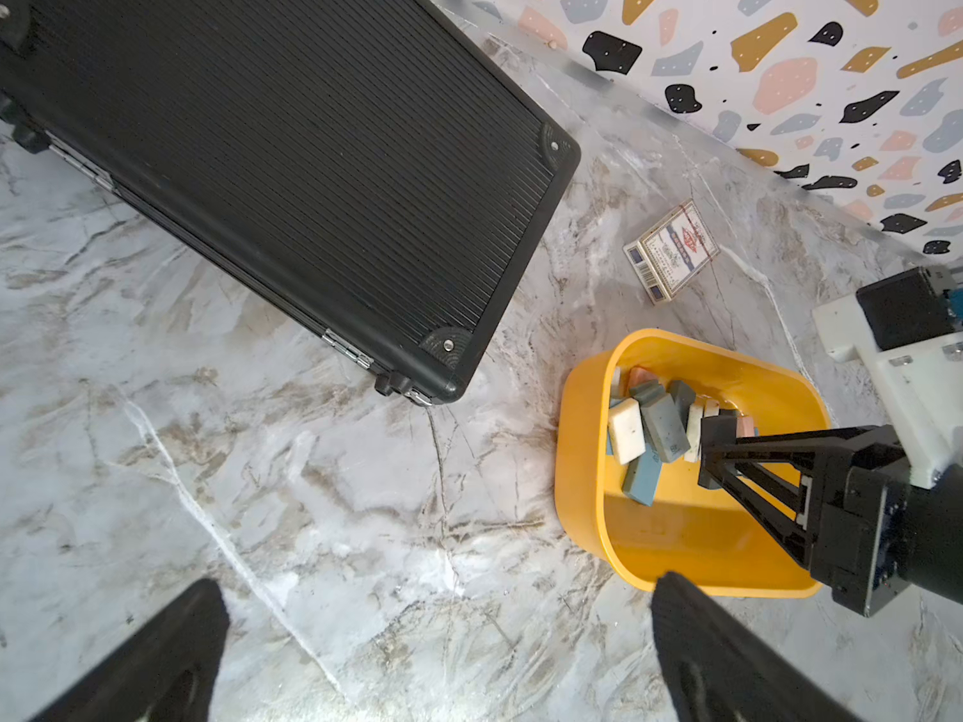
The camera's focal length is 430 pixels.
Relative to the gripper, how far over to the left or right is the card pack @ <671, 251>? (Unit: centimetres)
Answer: right by 20.9
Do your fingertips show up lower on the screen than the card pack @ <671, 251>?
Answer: yes
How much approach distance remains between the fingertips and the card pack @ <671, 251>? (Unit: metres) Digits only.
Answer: 0.322
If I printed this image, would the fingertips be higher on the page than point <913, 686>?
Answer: yes
